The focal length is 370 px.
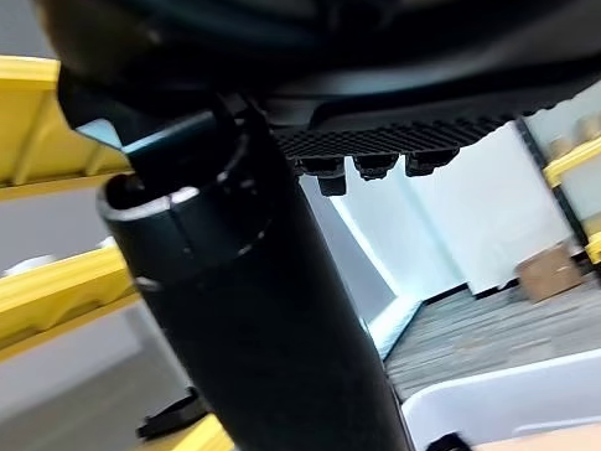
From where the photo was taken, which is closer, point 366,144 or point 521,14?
point 521,14

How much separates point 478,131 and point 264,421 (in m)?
0.067

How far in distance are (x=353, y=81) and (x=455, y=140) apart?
32mm

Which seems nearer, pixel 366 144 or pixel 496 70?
pixel 496 70

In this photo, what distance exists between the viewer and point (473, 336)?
67.00 inches

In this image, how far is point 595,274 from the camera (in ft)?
5.075

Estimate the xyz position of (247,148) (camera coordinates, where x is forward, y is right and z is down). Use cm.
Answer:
(5.6, -0.8, -1.1)

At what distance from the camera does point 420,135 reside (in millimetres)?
71

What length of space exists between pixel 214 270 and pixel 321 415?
32 mm

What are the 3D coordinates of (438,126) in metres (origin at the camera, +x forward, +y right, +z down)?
(0.067, 0.025, -0.018)

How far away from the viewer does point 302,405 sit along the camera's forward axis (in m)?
0.063

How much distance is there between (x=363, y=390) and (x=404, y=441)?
0.067 feet

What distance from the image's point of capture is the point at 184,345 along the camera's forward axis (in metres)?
0.062

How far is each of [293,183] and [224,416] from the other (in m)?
0.043

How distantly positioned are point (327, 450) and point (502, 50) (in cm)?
7.0

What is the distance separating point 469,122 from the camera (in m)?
0.064

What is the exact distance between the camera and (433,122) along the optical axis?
0.063 m

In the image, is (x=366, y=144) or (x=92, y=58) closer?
(x=92, y=58)

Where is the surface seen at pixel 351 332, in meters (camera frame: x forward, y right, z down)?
(0.066, 0.009, 0.019)

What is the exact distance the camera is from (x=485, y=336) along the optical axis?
164.9 cm

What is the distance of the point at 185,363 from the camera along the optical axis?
0.212 feet
